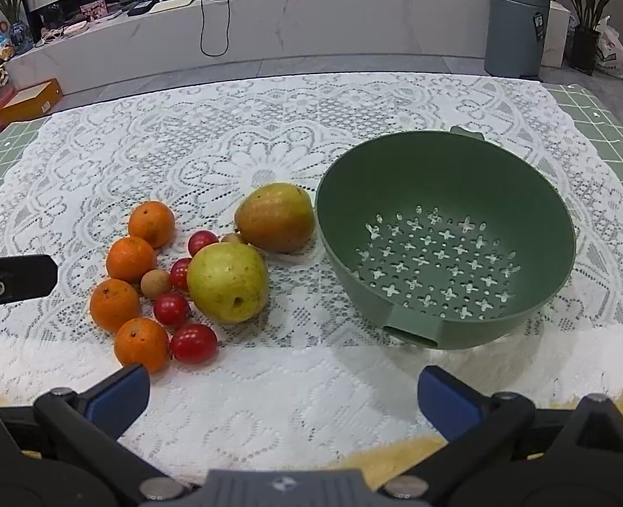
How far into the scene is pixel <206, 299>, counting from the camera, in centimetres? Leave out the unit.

29.9

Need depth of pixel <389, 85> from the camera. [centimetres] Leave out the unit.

59.1

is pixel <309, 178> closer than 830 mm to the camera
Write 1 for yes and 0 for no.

1

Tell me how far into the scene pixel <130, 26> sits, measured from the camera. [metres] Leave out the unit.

1.558

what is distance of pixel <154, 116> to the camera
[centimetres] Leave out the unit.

59.3

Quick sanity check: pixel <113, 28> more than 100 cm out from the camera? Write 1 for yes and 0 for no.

1

